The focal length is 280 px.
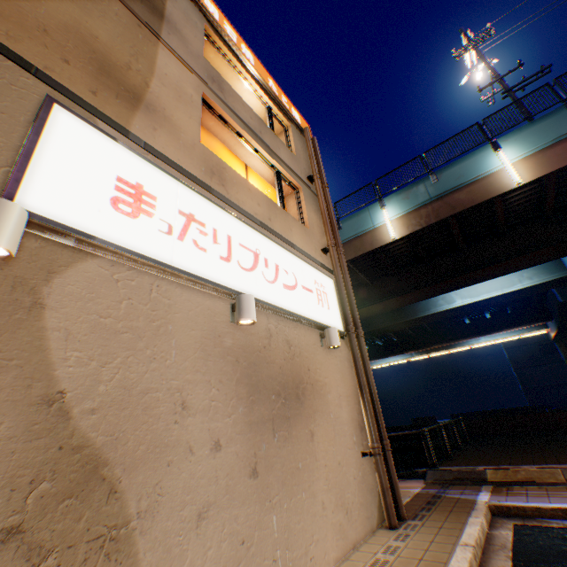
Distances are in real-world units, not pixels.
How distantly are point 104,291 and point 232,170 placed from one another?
3.85 meters

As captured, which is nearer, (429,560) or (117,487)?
(117,487)

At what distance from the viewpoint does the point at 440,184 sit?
1305 centimetres

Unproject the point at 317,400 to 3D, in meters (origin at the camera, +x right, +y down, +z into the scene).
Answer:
(0.64, 2.19, 5.34)

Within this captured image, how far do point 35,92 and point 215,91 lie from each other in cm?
423

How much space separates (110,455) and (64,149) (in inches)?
118

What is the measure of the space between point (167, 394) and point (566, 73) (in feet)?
57.6

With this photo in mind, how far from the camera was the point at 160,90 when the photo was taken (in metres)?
4.88

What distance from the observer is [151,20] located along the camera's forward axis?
5.43 meters

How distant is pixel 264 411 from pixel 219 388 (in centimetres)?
90

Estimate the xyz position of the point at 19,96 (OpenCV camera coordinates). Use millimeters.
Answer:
(-2755, -1952, 2953)

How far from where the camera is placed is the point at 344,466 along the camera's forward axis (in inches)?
207

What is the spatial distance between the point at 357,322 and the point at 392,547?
14.3ft

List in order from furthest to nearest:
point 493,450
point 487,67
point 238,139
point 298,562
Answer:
point 487,67
point 493,450
point 238,139
point 298,562

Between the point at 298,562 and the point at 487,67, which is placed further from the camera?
the point at 487,67

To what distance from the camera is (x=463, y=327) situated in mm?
28031

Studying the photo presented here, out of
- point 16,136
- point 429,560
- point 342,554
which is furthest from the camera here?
point 342,554

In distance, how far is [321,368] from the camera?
5.85m

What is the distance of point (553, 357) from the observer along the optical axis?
1523 inches

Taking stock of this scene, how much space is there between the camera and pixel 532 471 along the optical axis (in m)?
7.33

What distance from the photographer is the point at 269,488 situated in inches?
147

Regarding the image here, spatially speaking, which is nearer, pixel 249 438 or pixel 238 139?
pixel 249 438

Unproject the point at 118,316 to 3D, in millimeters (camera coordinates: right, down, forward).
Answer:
(-1726, 347, 2961)
